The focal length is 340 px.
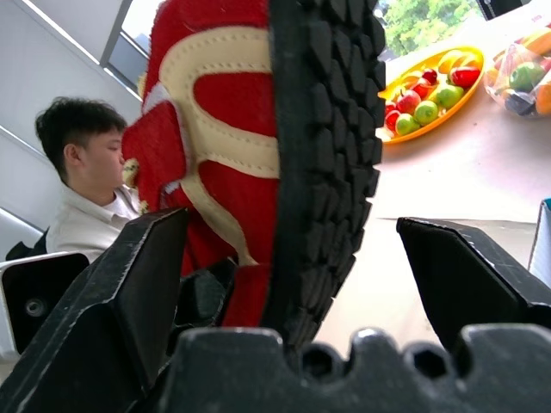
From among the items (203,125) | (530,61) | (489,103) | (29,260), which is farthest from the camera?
(489,103)

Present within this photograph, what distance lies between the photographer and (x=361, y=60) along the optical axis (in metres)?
0.098

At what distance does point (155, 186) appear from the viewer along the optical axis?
115 mm

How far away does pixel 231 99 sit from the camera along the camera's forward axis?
0.297ft

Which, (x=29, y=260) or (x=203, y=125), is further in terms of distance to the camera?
(x=29, y=260)

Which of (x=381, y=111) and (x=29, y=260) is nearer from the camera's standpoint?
(x=381, y=111)

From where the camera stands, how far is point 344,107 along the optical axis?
9.5cm

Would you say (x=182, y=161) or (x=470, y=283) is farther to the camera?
(x=182, y=161)

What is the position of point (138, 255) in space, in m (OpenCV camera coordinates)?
(-0.027, 0.010, 0.067)

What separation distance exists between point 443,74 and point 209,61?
51.5 cm

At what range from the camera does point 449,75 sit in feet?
1.553

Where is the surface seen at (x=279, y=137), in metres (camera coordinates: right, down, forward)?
(0.002, -0.017, 0.084)

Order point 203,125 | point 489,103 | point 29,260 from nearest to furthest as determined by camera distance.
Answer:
1. point 203,125
2. point 29,260
3. point 489,103

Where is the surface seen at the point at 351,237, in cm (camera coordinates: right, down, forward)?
(2.8, 1.1, 12.2)

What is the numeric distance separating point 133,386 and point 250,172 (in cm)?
5.5

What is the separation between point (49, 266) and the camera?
152 millimetres

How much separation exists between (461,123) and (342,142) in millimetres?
419

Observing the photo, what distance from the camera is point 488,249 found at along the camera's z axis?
2.84 inches

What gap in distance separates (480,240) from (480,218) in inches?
11.60

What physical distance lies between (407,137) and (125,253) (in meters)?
0.473

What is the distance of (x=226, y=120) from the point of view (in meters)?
0.092

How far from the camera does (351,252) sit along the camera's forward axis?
125mm

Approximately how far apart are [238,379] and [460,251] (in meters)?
0.056
